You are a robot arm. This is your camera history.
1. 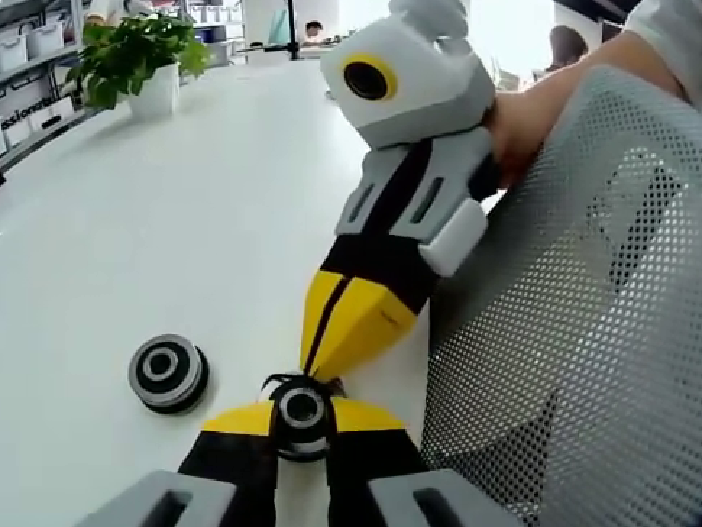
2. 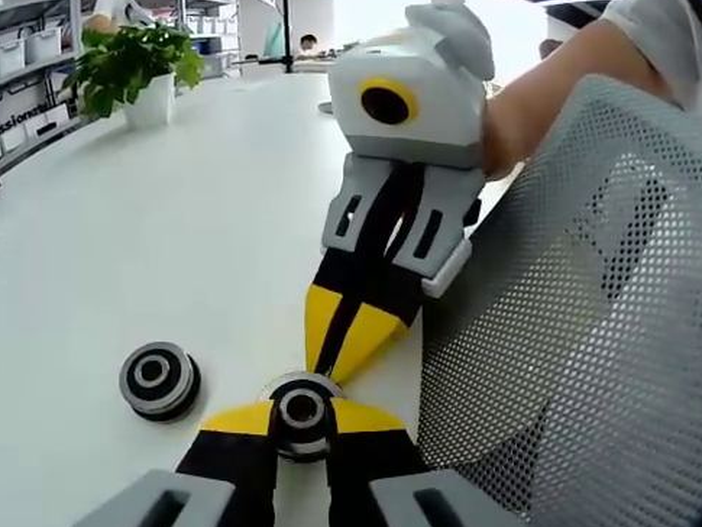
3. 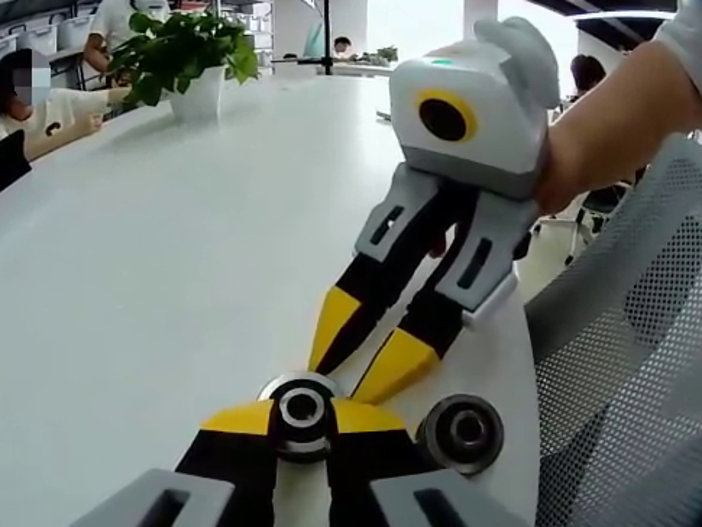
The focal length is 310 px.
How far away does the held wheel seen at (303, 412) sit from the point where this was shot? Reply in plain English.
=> The held wheel seen at (303, 412) has a depth from the camera of 125 mm.
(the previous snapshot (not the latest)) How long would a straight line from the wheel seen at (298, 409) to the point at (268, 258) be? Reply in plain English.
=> The point at (268, 258) lies at a distance from the wheel seen at (298, 409) of about 128 mm.
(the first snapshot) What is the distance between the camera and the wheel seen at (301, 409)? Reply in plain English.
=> The wheel seen at (301, 409) lies at roughly 124 mm from the camera.
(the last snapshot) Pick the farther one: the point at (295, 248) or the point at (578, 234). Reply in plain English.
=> From the camera's viewpoint, the farther of the point at (295, 248) and the point at (578, 234) is the point at (578, 234).
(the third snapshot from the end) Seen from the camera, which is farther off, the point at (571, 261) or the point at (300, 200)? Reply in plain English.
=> Of the pair the point at (571, 261) and the point at (300, 200), the one farther out is the point at (300, 200).
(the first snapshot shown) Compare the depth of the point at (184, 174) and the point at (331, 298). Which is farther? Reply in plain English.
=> Of the pair the point at (184, 174) and the point at (331, 298), the one farther out is the point at (184, 174).
